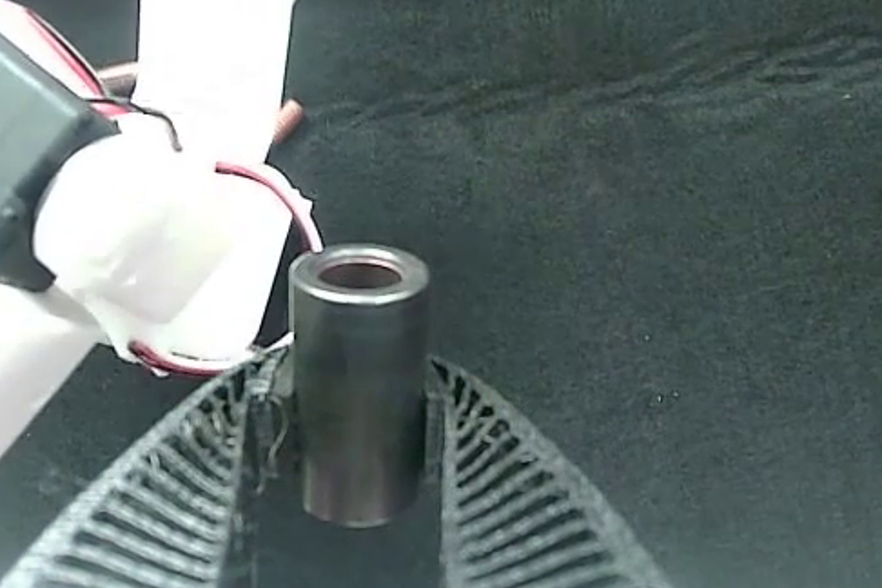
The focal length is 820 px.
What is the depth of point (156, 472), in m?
0.098
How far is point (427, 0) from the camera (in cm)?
30.3
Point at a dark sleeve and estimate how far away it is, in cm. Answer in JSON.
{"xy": [360, 351], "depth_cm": 10.9}
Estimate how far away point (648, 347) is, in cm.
27.7
